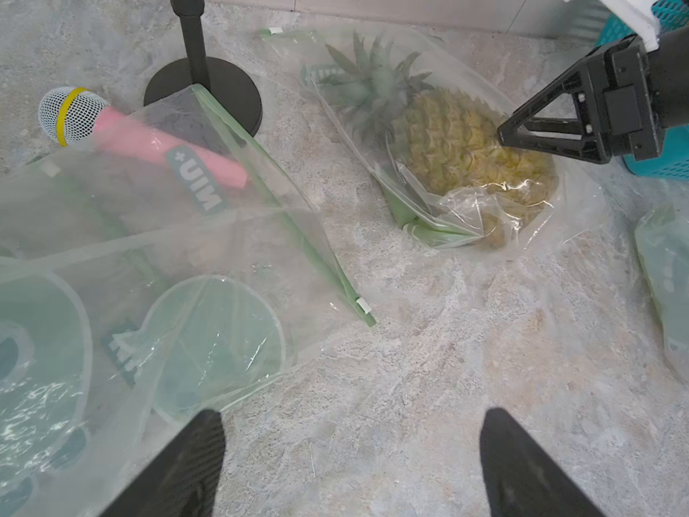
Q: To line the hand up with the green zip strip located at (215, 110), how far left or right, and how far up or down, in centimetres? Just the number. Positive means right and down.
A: [-12.8, -0.5]
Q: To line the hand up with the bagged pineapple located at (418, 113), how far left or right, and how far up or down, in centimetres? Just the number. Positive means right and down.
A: [5.5, -0.5]
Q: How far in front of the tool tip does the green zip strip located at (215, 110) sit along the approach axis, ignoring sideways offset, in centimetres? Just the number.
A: 28.2
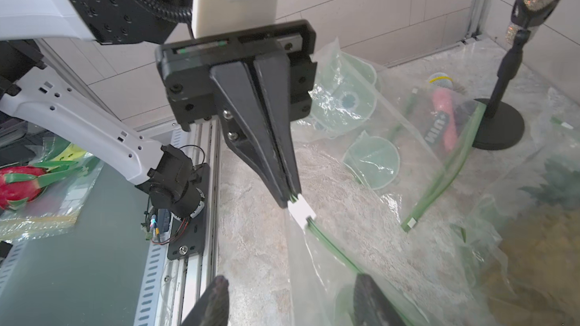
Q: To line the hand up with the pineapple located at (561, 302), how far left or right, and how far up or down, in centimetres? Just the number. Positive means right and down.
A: [25.8, 15.5]
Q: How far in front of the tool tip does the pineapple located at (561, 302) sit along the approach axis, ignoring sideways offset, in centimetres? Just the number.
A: 9.8
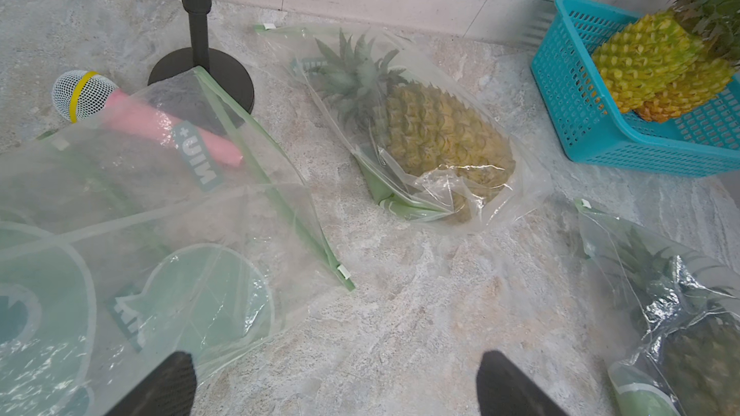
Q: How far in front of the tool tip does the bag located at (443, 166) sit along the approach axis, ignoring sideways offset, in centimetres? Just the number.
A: 21.3
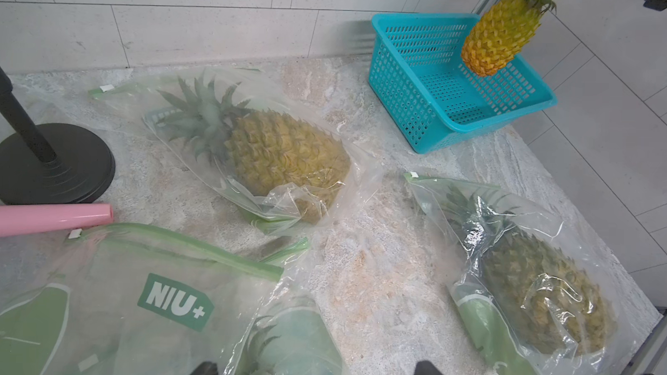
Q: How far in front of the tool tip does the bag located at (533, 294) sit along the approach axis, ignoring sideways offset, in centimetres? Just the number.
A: 19.0
